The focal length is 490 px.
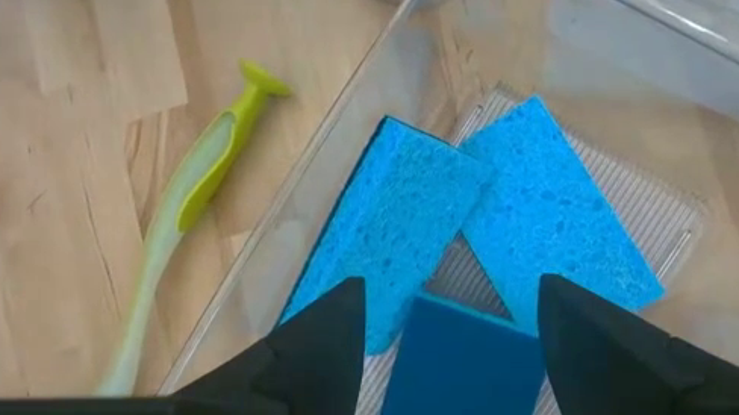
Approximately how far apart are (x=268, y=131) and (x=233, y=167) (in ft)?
0.091

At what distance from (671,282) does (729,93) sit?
0.303 ft

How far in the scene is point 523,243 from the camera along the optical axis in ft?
0.704

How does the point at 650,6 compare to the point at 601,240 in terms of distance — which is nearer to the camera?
the point at 650,6

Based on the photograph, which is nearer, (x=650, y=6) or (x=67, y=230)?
(x=650, y=6)

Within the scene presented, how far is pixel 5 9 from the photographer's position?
0.319 metres

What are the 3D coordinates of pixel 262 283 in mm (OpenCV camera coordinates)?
(-56, 41, 268)

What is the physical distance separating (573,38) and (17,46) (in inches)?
12.73

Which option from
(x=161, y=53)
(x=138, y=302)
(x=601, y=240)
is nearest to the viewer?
(x=601, y=240)

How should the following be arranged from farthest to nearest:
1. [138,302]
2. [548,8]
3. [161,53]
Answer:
[161,53] → [138,302] → [548,8]

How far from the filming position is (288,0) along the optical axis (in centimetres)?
27.3

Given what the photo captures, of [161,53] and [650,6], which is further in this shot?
[161,53]

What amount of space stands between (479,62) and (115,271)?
9.12 inches

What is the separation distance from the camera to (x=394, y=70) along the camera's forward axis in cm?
25.6

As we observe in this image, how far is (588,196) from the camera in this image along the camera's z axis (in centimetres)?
20.8

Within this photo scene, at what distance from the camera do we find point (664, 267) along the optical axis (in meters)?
0.217

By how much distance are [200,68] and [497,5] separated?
0.165 m

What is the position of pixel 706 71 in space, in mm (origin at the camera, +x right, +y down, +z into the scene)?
(159, -64, 219)

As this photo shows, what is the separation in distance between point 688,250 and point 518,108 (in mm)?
103

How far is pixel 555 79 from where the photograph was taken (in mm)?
235

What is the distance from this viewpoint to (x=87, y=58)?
303mm

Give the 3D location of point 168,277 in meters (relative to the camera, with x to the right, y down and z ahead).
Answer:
(-0.110, 0.039, 0.281)

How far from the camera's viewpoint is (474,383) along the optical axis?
0.211m
